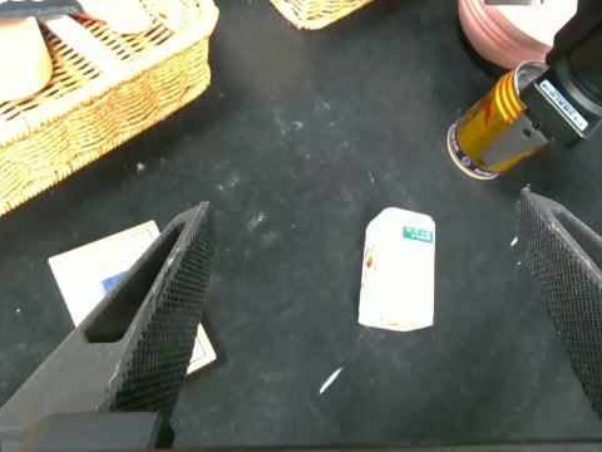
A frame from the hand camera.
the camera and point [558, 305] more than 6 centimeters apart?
yes

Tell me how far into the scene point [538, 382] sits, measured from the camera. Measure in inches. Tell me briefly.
Measured from the camera, point [538, 382] is 12.2 inches away.

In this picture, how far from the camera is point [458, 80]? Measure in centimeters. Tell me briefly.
The estimated depth of point [458, 80] from the camera is 40.2 centimeters.

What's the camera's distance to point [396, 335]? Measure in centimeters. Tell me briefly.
The estimated depth of point [396, 335] from the camera is 29.8 centimeters.

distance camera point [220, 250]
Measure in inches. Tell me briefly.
Relative to the camera, point [220, 250] sits at a depth of 11.4 inches.

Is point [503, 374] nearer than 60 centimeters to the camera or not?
yes

